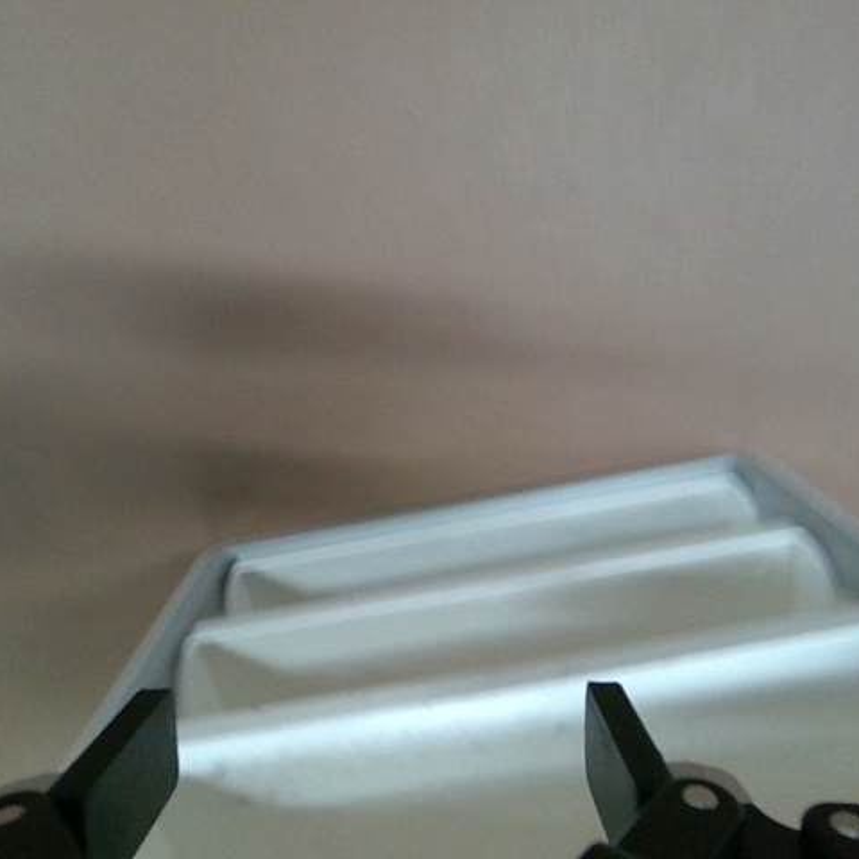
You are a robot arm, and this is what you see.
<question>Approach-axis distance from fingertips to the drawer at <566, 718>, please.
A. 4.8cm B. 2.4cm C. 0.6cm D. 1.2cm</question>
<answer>A.</answer>
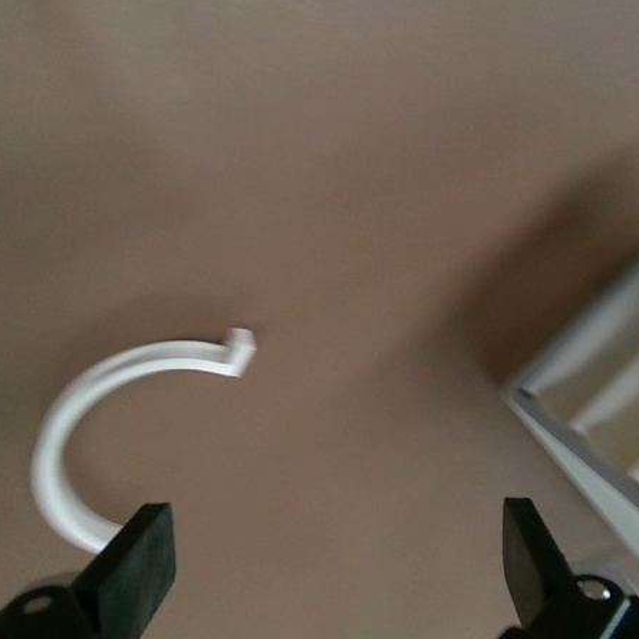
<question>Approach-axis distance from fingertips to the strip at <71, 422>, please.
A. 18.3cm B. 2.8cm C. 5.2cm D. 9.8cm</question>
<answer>A.</answer>
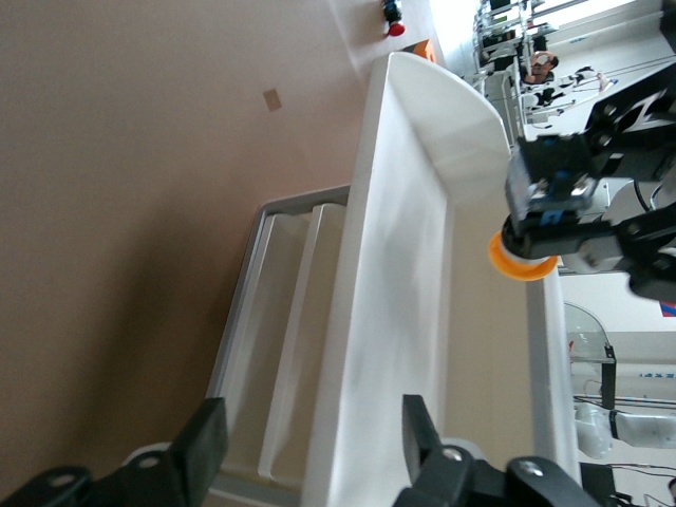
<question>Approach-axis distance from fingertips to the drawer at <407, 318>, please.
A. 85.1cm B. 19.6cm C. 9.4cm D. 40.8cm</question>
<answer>C.</answer>
